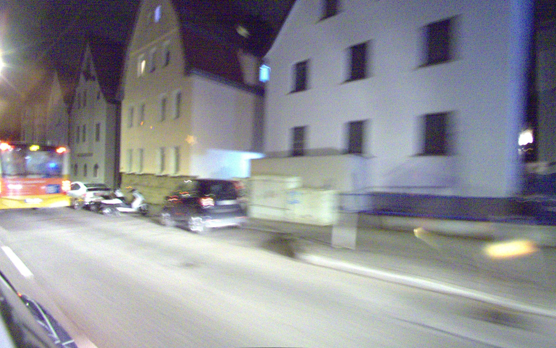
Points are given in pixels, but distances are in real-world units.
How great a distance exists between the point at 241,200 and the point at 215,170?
26.1ft

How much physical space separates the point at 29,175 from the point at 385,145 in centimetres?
1388

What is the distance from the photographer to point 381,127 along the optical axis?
433 inches

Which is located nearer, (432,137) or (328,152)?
(432,137)

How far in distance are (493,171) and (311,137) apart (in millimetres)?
6760

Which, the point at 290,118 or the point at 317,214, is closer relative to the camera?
the point at 317,214

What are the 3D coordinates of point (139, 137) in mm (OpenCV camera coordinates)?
(-8875, -2282, 19040)

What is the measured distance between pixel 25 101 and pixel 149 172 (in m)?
39.1

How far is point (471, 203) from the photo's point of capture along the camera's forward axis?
9.13 m

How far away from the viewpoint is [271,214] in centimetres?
1054

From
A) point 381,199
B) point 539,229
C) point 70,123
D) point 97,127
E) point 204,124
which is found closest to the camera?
point 539,229

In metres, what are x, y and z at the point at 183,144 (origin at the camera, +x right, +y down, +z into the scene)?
(-4.81, -1.46, 15.42)

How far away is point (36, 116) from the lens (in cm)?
4143

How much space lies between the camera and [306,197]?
9.52 metres

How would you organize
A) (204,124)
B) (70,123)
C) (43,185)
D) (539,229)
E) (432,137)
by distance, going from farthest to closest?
(70,123) → (204,124) → (43,185) → (432,137) → (539,229)

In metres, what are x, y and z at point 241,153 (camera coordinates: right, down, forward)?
(-1.98, -1.13, 17.61)

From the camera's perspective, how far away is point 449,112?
983 centimetres

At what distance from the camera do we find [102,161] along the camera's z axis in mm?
23346

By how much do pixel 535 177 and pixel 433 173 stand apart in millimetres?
3895

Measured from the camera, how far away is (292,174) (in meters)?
11.4

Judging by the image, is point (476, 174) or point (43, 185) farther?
point (43, 185)

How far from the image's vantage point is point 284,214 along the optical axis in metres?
10.1

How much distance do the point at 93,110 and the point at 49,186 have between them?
15.4 meters
